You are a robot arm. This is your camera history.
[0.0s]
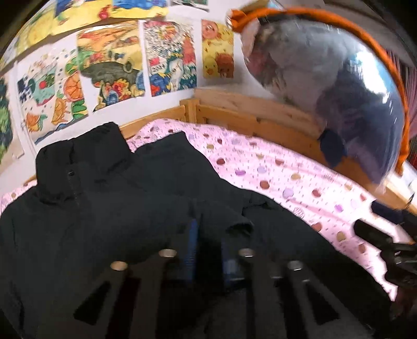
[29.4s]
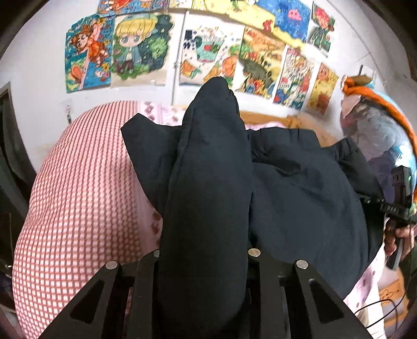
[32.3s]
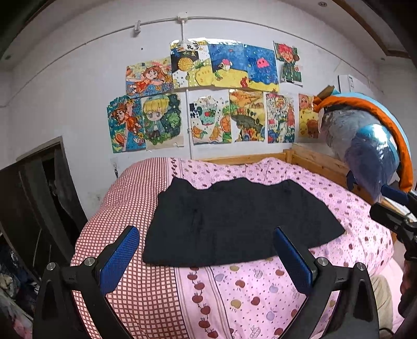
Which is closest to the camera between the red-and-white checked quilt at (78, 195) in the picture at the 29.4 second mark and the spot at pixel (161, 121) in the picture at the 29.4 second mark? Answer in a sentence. Weighing the red-and-white checked quilt at (78, 195) in the picture at the 29.4 second mark against the spot at pixel (161, 121) in the picture at the 29.4 second mark for camera distance, the nearer is the red-and-white checked quilt at (78, 195) in the picture at the 29.4 second mark.
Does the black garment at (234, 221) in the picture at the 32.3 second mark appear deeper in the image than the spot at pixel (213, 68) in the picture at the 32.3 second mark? no
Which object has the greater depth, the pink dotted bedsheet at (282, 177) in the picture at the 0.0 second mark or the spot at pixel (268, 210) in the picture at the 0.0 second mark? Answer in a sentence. Of the pink dotted bedsheet at (282, 177) in the picture at the 0.0 second mark and the spot at pixel (268, 210) in the picture at the 0.0 second mark, the camera is farther from the pink dotted bedsheet at (282, 177) in the picture at the 0.0 second mark.
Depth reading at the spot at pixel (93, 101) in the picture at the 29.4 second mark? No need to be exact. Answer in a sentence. Along the camera's viewing axis, the spot at pixel (93, 101) in the picture at the 29.4 second mark is 54 cm out.
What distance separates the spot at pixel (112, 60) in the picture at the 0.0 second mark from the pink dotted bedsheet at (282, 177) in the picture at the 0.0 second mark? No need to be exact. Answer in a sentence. The segment joining the spot at pixel (112, 60) in the picture at the 0.0 second mark and the pink dotted bedsheet at (282, 177) in the picture at the 0.0 second mark has a length of 67 cm.
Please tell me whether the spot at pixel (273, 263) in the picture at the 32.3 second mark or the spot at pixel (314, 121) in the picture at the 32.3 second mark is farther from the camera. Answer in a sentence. Of the two, the spot at pixel (273, 263) in the picture at the 32.3 second mark and the spot at pixel (314, 121) in the picture at the 32.3 second mark, the farther is the spot at pixel (314, 121) in the picture at the 32.3 second mark.
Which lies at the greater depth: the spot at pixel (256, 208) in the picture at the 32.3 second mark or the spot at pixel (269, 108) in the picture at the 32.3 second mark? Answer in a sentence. Checking the spot at pixel (256, 208) in the picture at the 32.3 second mark against the spot at pixel (269, 108) in the picture at the 32.3 second mark, the farther from the camera turns out to be the spot at pixel (269, 108) in the picture at the 32.3 second mark.
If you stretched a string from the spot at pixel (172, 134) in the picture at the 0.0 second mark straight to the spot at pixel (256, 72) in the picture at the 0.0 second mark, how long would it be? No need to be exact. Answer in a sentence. The segment joining the spot at pixel (172, 134) in the picture at the 0.0 second mark and the spot at pixel (256, 72) in the picture at the 0.0 second mark has a length of 37 cm.
